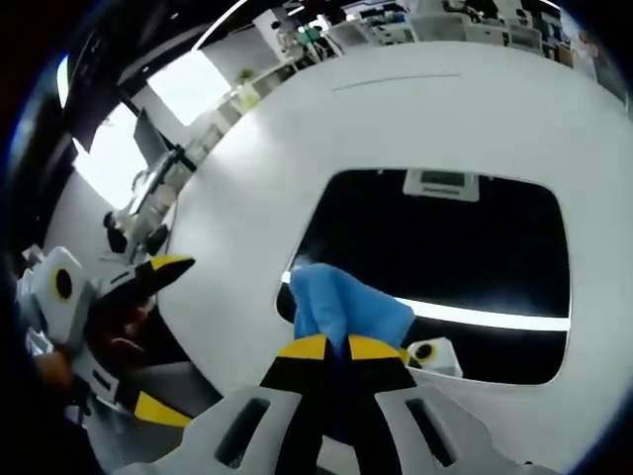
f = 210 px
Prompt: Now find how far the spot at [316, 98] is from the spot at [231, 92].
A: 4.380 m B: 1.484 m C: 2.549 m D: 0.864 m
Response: A: 4.380 m

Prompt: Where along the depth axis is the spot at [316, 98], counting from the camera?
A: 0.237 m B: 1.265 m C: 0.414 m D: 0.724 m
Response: C: 0.414 m

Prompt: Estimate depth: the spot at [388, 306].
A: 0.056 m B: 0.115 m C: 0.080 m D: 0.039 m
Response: B: 0.115 m

